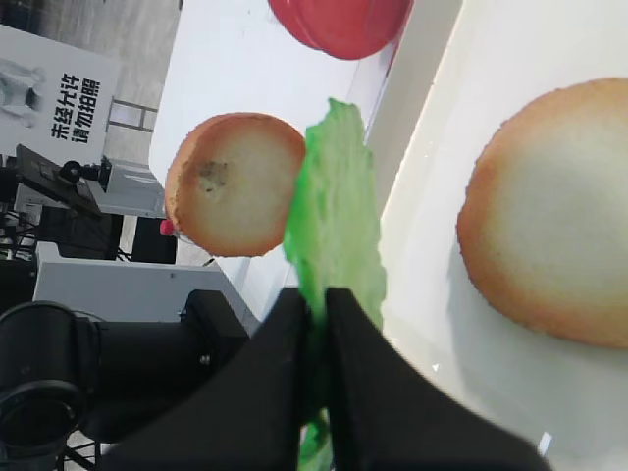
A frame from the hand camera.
Input: The lettuce located at [339, 211] is less than 300mm from camera, true? Answer yes or no.
Output: Yes.
Input: Work out how far pixel [12, 334] is from the camera's viewpoint. Measure in mm.
Output: 365
Input: distance camera pixel [30, 356]
Measure in mm.
Output: 350
Input: Need depth of pixel [463, 163] from the camera. Measure in mm.
Output: 240
Input: Depth reading at pixel [545, 62] (mm)?
Output: 211
Input: In this picture, how far from the camera is pixel [507, 410] (mm)?
Output: 205
Input: For the log: distance between pixel [12, 334] and the lettuce located at [339, 211] (mm)?
Output: 349
Input: How far into the scene is pixel [405, 296], counting from the camera (mm)?
Output: 260
